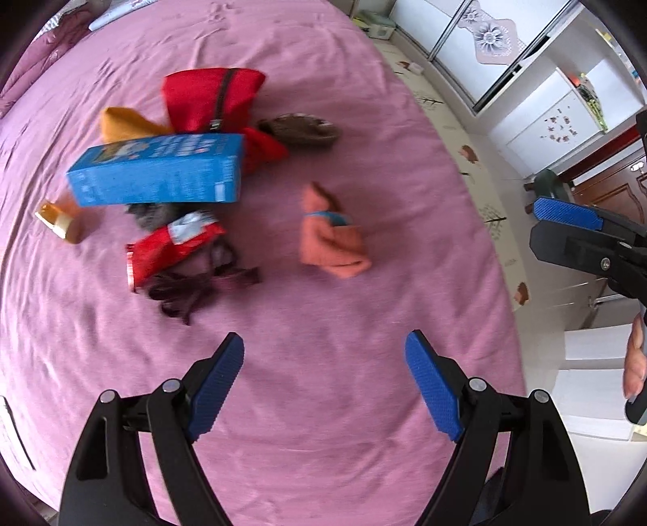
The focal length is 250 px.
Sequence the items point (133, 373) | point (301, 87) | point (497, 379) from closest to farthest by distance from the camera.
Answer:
point (133, 373), point (497, 379), point (301, 87)

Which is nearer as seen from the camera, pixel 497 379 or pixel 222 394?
pixel 222 394

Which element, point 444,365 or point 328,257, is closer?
point 444,365

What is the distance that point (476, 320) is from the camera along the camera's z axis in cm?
25.0

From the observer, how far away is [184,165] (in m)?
0.154

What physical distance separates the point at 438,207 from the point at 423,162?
0.068m

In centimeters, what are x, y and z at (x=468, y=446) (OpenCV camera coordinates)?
(3.9, 4.7, 4.6)

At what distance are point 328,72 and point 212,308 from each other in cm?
36.7

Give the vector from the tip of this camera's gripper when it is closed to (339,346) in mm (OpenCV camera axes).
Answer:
(13, 33, 83)

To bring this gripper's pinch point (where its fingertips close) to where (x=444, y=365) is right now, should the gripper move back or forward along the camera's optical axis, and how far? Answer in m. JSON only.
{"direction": "back", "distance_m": 0.047}

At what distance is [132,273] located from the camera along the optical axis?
0.574 feet

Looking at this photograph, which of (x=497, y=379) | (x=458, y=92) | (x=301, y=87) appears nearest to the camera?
(x=497, y=379)

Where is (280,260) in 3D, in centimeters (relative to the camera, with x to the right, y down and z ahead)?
(-3.9, -0.9, 22.2)

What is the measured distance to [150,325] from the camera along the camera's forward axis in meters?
0.186

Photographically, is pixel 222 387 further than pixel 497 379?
No

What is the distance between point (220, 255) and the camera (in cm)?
20.0

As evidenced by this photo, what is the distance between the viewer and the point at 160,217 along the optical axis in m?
0.183

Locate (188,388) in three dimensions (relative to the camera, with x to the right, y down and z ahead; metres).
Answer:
(-0.048, 0.041, 0.070)

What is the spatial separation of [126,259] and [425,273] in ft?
1.026

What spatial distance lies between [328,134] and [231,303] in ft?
0.655

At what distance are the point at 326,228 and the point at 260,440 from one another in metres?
0.198

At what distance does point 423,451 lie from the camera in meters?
0.194

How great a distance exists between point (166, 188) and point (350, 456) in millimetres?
289

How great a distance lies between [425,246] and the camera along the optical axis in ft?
0.840

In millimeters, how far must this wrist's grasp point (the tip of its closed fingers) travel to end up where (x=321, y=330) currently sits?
86

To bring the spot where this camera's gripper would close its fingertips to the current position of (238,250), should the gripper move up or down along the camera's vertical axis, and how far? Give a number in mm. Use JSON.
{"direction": "up", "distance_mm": 53}

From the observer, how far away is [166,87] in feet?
0.503
